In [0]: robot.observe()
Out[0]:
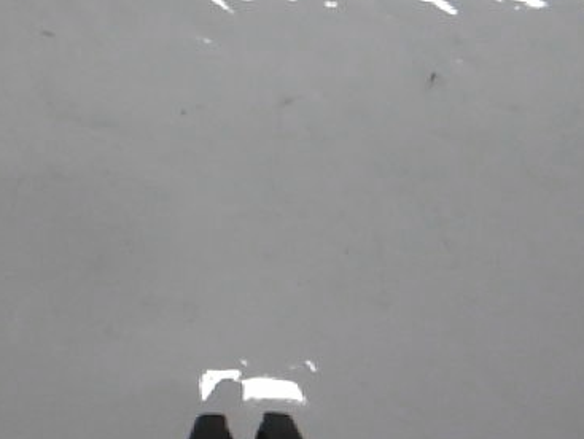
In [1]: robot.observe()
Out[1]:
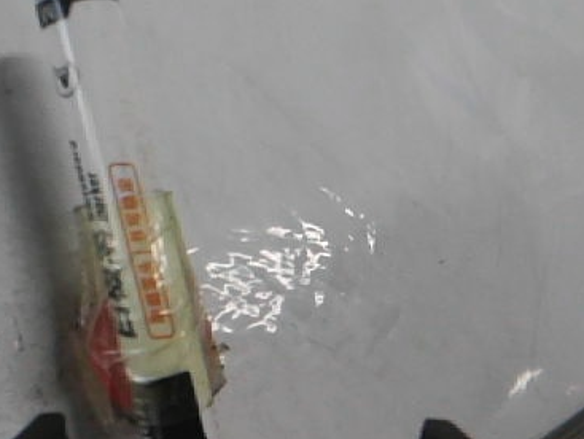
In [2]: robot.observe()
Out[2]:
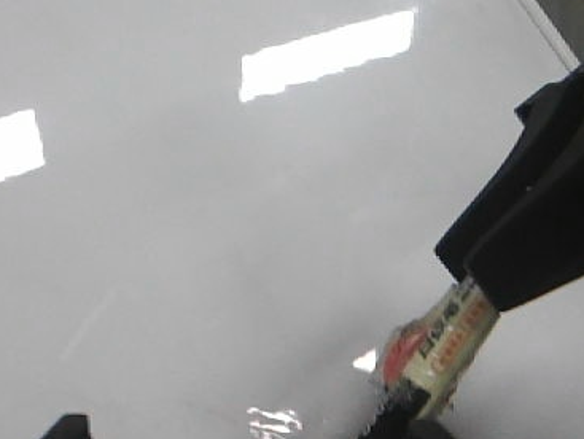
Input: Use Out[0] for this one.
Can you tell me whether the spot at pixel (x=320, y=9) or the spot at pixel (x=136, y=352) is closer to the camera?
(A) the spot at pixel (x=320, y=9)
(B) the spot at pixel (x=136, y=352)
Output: B
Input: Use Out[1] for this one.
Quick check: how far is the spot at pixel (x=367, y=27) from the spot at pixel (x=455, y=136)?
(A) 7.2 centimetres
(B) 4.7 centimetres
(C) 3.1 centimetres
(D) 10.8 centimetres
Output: B
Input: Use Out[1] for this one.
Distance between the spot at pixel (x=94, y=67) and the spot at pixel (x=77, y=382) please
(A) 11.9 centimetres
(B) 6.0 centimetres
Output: B
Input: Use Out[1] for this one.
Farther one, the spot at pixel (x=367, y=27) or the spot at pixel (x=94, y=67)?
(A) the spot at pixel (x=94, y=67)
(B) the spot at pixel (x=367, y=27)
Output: B
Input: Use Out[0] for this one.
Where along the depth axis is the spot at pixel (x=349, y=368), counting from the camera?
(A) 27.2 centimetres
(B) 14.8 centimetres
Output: B
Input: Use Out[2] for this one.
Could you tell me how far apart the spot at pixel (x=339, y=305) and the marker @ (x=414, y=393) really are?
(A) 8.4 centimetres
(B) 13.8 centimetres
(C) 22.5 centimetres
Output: A
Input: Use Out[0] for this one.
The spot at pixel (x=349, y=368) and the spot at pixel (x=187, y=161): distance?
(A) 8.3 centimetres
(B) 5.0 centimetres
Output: B
